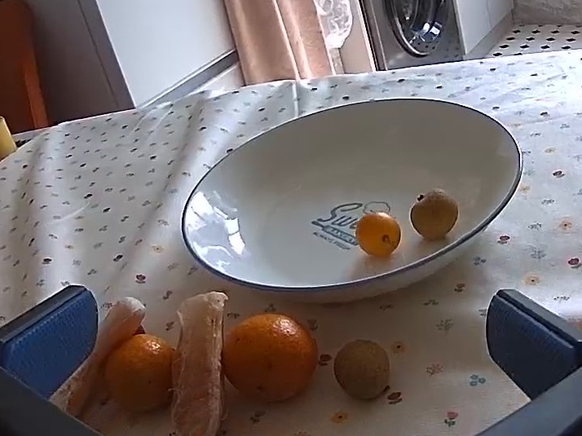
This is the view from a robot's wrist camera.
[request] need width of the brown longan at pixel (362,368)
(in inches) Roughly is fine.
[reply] 1 in
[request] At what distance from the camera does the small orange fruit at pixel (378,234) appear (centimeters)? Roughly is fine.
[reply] 33 cm
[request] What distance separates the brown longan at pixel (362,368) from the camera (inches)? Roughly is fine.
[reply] 10 in
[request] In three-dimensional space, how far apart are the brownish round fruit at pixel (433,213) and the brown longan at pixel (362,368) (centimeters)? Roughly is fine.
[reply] 11 cm
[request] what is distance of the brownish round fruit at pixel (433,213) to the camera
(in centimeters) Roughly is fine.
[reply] 33 cm
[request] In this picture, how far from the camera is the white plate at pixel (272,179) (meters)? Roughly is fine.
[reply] 0.42 m
